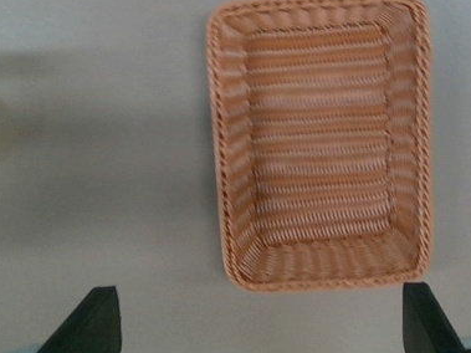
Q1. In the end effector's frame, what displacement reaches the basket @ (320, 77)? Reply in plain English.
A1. Head 5 centimetres to the right, 6 centimetres up and 43 centimetres forward.

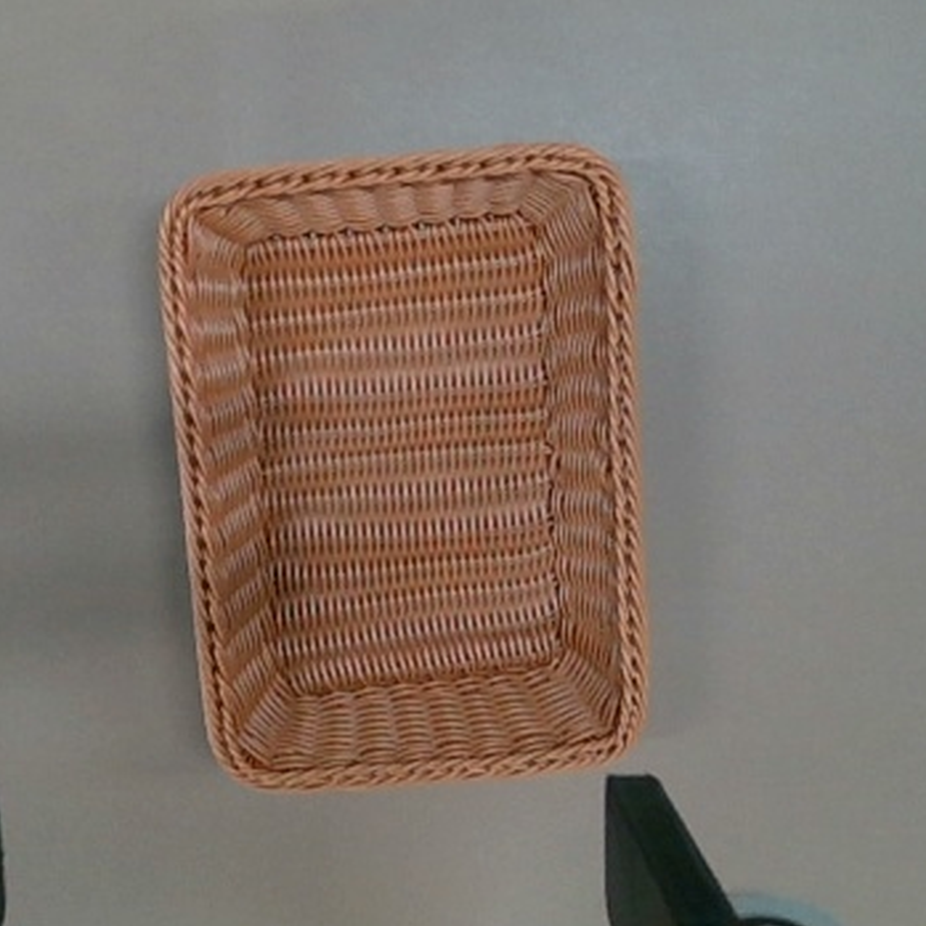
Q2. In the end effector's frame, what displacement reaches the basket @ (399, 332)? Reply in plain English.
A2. Head 3 centimetres to the right, 6 centimetres up and 44 centimetres forward.

